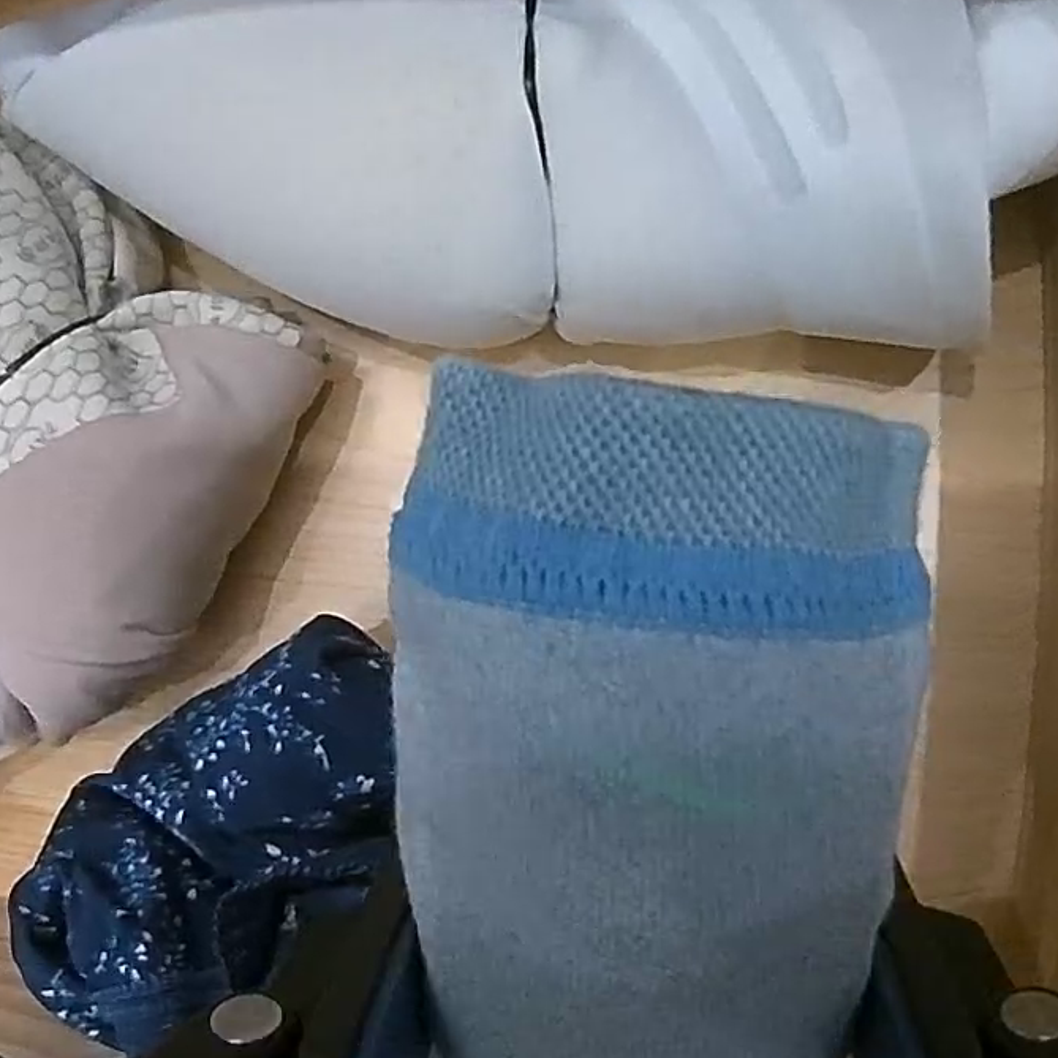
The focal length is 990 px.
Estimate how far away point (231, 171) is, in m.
0.156
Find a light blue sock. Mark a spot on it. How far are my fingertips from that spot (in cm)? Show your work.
Where the fingertips would meet: pixel (642, 842), depth: about 12.9 cm
Light blue sock: pixel (663, 603), depth: about 7.3 cm
Forward = object depth - fingertip depth = 7.3 - 12.9 = -5.6 cm
Right of the fingertips: about 0.1 cm
Down from the fingertips: about -3.4 cm
Total distance = sqrt(forward^2 + right^2 + down^2) = sqrt((-5.6)^2 + 0.1^2 + (-3.4)^2) = 6.6 cm
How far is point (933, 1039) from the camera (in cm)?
7.5
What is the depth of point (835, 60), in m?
0.136
